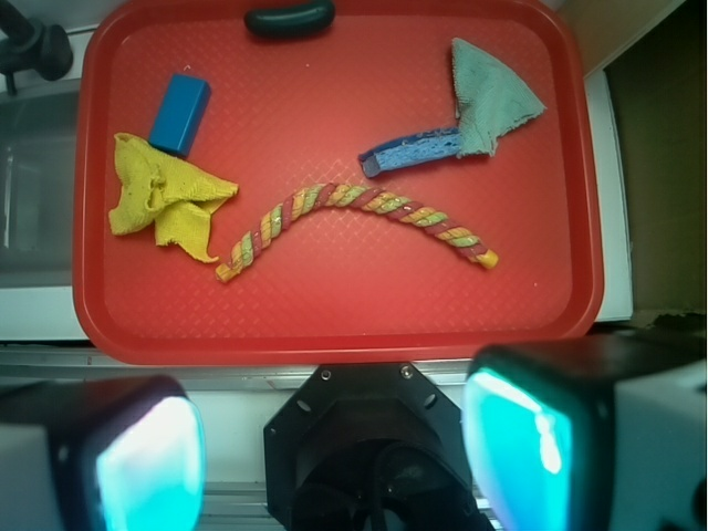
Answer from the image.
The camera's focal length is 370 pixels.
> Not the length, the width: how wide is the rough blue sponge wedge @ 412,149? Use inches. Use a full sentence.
A gripper closing on the rough blue sponge wedge @ 412,149 needs an opening of about 0.8 in.
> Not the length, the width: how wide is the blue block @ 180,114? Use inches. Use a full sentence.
A gripper closing on the blue block @ 180,114 needs an opening of about 1.3 in.
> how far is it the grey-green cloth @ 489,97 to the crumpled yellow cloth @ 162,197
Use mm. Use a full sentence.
A string stretched from the grey-green cloth @ 489,97 to the crumpled yellow cloth @ 162,197 would measure 254 mm.
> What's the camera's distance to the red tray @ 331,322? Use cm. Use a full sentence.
From the lens, the red tray @ 331,322 is about 27.7 cm away.
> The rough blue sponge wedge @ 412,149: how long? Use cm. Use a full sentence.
End to end, the rough blue sponge wedge @ 412,149 spans about 7.5 cm.
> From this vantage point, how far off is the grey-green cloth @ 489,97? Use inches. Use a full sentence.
The depth of the grey-green cloth @ 489,97 is 10.7 in.
